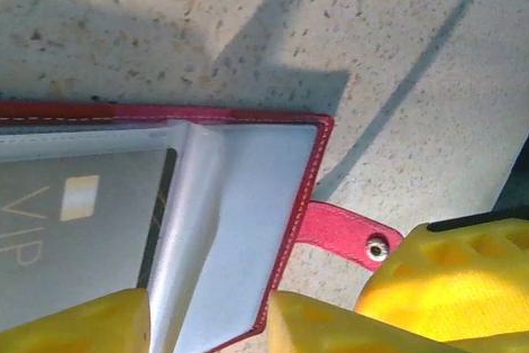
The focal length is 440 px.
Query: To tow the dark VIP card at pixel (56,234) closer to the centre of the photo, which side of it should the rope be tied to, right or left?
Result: right
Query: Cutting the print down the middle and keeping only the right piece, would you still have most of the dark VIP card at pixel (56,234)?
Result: no
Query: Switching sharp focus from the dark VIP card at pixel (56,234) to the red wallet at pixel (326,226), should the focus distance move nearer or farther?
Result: farther
